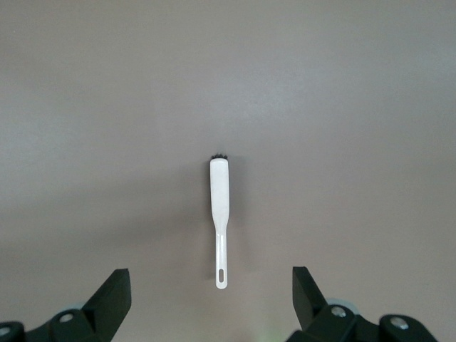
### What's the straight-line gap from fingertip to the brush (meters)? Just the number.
0.441

